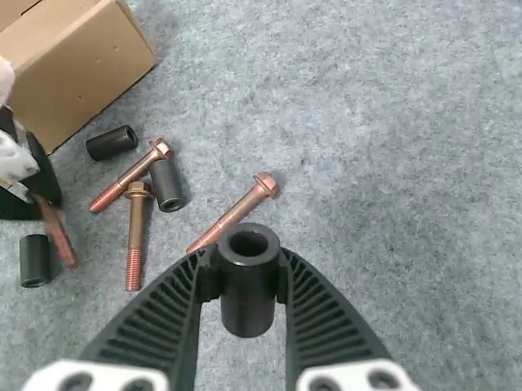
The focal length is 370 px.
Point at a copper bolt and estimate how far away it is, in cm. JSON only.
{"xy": [160, 151], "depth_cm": 26.6}
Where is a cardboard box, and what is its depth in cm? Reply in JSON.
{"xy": [77, 52], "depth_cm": 26.4}
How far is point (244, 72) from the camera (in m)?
0.296
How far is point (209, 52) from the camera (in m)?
0.313
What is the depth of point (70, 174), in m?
0.295
